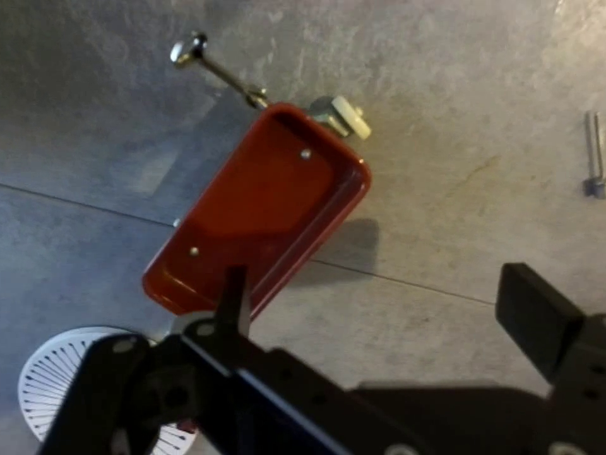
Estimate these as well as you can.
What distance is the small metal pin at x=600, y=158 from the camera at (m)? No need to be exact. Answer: 0.21 metres
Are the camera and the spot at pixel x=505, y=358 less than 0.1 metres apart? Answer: nope
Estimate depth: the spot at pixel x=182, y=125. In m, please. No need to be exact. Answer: 0.21 metres
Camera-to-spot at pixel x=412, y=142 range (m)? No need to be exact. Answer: 0.21 metres
